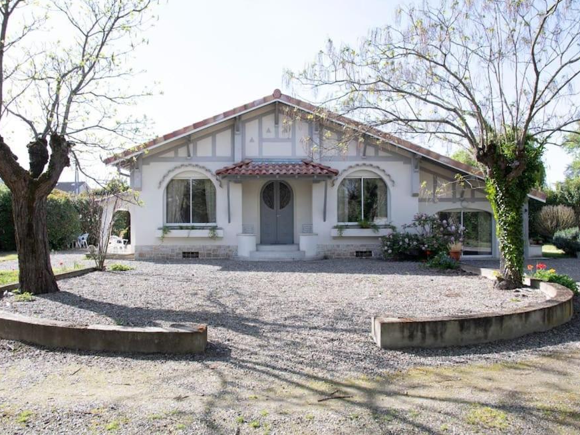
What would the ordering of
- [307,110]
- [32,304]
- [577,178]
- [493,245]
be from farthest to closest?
[577,178], [493,245], [307,110], [32,304]

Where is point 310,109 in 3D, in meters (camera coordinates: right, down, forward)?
(0.60, -3.22, 14.12)

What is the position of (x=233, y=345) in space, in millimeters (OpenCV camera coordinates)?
(-612, 1390, 5152)

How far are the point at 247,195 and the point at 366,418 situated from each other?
40.8 feet

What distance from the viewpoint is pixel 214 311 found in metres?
6.73

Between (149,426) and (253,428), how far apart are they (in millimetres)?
701

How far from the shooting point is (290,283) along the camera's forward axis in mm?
9438

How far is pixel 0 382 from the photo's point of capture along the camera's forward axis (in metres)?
4.05

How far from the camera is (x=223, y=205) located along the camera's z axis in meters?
15.0

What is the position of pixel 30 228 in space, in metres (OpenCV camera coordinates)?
(-4.16, 0.18, 7.53)

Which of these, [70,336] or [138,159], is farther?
[138,159]

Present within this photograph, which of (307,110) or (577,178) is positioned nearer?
(307,110)

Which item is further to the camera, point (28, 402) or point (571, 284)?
point (571, 284)

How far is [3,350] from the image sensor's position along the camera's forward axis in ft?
16.3

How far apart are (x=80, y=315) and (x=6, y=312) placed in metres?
0.87

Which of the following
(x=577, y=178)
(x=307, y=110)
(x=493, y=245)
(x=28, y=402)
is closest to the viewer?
(x=28, y=402)

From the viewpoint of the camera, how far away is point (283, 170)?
1396 centimetres

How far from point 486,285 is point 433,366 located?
5078 millimetres

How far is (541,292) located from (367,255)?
7679 mm

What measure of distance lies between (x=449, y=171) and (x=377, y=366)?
12503 millimetres

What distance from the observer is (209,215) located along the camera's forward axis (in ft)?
50.0

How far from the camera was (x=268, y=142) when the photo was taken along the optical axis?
49.6ft

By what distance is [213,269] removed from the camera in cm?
1212
